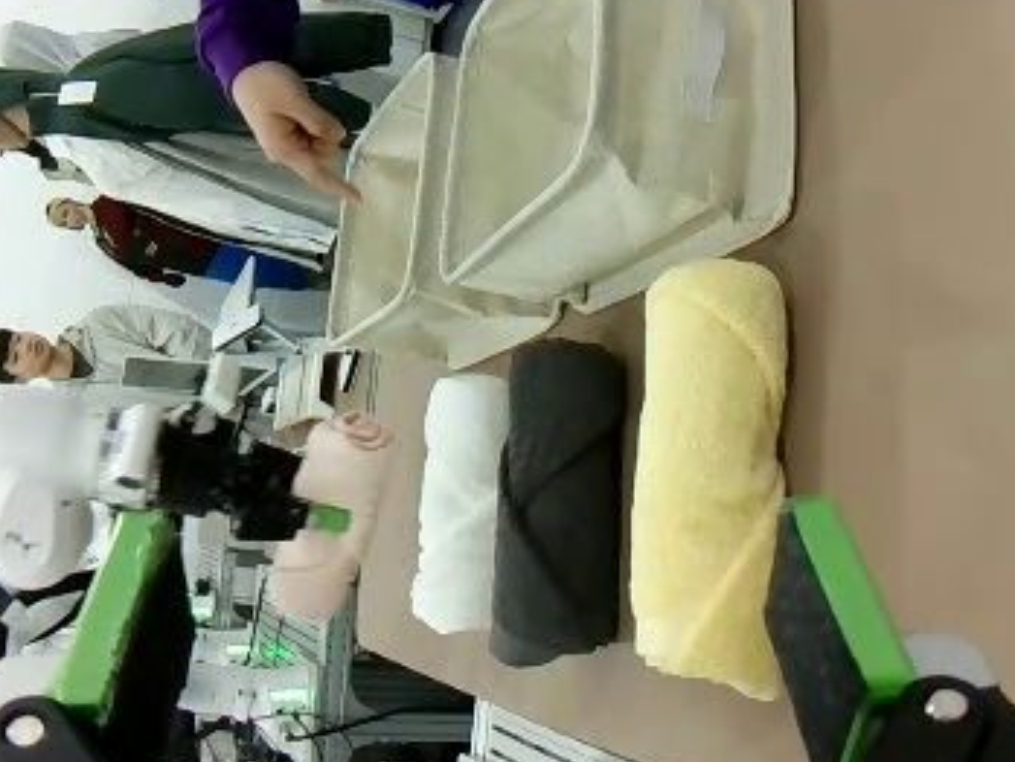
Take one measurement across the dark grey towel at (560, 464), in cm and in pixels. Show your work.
Physical size ≈ 21.0 cm
Opposite edges: (553, 657), (566, 340)
Apparent size = √((566 - 553)² + (657 - 340)²) = 317 px
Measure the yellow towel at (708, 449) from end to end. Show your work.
Physical size ≈ 21.5 cm
Opposite edges: (705, 678), (712, 262)
Apparent size = √((712 - 705)² + (678 - 262)²) = 416 px
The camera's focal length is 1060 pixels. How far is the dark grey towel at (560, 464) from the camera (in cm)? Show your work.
Depth = focal length · physical size / apparent size = 1060 · 21.0 / 317 = 70.2 cm
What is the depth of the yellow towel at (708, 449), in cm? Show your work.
Depth = focal length · physical size / apparent size = 1060 · 21.5 / 416 = 54.8 cm
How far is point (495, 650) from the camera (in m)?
0.67
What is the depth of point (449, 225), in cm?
79.5
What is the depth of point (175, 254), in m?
4.92
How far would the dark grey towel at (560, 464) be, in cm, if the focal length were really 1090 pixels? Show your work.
Depth = focal length · physical size / apparent size = 1090 · 21.0 / 317 = 72.2 cm
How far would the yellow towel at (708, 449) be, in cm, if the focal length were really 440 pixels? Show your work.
Depth = focal length · physical size / apparent size = 440 · 21.5 / 416 = 22.7 cm
